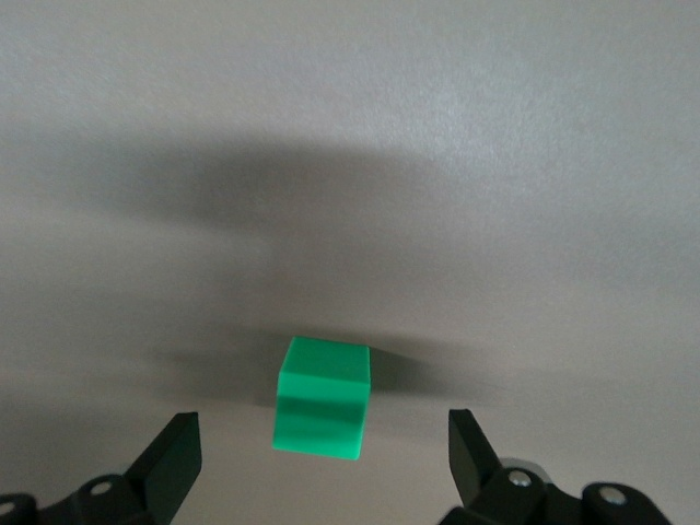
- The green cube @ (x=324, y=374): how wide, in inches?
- roughly 1.4 inches
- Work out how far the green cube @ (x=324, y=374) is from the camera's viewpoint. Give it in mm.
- roughly 164 millimeters
